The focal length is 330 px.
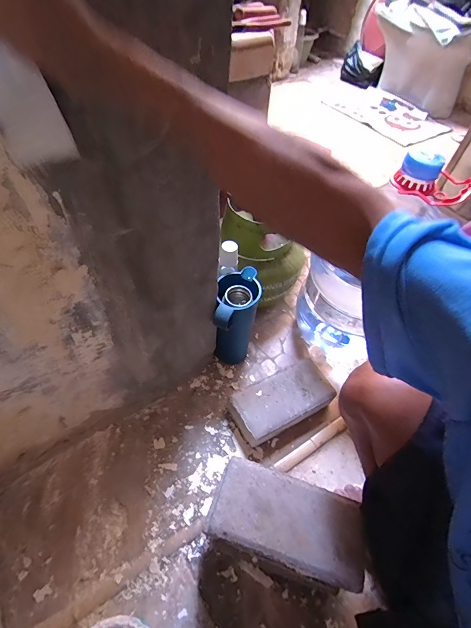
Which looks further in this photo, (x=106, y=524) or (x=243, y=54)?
(x=243, y=54)

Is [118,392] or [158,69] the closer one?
[158,69]

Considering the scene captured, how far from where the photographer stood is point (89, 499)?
23.85 inches

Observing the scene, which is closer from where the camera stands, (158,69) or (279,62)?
(158,69)

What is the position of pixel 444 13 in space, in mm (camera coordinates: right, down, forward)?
(978, -1403, 1538)

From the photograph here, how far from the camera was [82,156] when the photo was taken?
29.2 centimetres

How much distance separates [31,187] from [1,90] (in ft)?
0.25

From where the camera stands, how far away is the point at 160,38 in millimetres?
270

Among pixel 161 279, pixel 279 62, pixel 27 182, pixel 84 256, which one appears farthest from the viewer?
pixel 279 62

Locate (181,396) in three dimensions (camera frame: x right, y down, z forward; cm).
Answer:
(-12.1, 18.3, 73.4)

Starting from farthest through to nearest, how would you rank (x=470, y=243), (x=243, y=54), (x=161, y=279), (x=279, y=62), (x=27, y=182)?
1. (x=279, y=62)
2. (x=243, y=54)
3. (x=161, y=279)
4. (x=27, y=182)
5. (x=470, y=243)

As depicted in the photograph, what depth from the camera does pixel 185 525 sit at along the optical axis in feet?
1.94

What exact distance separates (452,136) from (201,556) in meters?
2.03

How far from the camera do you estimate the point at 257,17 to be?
75.1 centimetres

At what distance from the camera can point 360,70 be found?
193.0 centimetres

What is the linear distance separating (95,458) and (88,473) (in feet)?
0.09

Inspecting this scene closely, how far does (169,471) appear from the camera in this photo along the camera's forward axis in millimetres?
640

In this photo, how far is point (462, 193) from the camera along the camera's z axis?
1.582 ft

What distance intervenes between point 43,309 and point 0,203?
0.14 m

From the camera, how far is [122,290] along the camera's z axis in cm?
43.4

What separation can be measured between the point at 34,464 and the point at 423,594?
2.029ft

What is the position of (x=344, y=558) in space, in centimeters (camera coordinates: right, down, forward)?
(14.4, 32.3, 43.4)

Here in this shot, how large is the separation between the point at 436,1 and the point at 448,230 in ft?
7.00
